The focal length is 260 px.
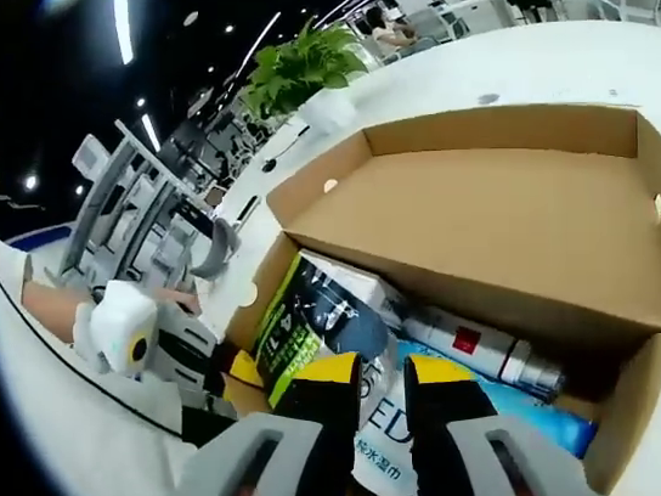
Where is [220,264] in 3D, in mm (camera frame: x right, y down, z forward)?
(-297, 45, 644)

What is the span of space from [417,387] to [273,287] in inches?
7.69

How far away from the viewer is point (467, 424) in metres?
0.054

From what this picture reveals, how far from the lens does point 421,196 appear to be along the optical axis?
0.568 feet

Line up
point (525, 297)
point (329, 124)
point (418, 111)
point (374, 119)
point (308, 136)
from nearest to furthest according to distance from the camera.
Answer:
point (525, 297), point (418, 111), point (374, 119), point (329, 124), point (308, 136)

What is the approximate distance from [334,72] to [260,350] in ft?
2.023

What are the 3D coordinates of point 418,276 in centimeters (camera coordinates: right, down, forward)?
(4.7, 1.6, 13.2)

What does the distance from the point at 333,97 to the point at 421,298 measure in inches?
24.55

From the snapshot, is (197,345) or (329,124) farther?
(329,124)

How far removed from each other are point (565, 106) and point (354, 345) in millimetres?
233

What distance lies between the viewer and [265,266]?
0.251 m

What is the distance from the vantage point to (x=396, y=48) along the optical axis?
6.912 feet

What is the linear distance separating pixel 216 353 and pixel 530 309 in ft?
0.790

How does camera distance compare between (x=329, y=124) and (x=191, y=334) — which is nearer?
(x=191, y=334)

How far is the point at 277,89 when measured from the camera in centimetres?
52.1

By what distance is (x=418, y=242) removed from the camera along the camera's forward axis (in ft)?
0.438

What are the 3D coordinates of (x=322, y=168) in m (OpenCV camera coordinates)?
(-0.010, -0.088, 0.276)

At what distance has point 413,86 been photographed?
0.534 m

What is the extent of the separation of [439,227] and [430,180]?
7.0 cm

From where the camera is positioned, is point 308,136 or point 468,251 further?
point 308,136

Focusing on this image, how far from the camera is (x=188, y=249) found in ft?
6.627

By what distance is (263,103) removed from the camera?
2.052 feet

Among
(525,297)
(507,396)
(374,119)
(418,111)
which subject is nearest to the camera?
(525,297)
